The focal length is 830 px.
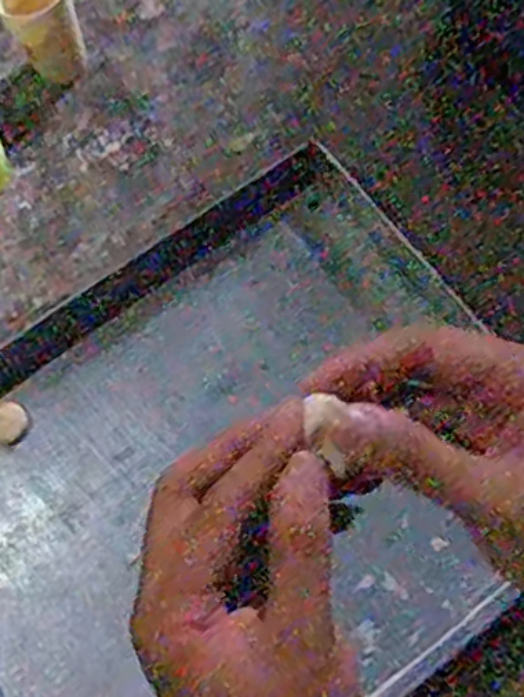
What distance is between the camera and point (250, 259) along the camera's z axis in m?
0.746

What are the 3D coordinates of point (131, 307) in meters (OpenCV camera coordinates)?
(-0.120, -0.038, 0.765)

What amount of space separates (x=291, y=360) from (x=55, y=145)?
13.16 inches

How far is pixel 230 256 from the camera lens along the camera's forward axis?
75.3cm

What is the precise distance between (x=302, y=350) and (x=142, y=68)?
1.171ft

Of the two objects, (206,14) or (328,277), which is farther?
(206,14)

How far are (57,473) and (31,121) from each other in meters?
0.361

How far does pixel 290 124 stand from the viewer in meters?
0.790

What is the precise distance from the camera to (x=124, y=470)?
717 millimetres

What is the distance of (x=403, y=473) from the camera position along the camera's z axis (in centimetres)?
30.7

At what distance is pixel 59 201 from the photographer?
810mm

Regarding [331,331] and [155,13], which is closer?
[331,331]

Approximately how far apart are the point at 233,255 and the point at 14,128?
27.6cm

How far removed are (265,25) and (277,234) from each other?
254 millimetres

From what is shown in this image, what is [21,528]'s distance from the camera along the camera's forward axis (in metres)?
0.704

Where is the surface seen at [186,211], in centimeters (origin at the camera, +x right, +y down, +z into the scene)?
(-7.0, -12.9, 77.5)

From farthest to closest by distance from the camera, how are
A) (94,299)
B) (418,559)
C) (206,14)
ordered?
(206,14), (94,299), (418,559)

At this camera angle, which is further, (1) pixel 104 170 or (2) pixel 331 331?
(1) pixel 104 170

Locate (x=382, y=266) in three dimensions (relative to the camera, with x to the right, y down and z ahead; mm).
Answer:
(102, -70, 696)

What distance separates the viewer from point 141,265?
77.1 cm

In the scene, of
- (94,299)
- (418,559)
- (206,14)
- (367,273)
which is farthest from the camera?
(206,14)

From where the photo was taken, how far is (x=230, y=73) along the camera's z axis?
33.03 inches

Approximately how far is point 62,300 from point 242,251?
0.174 metres
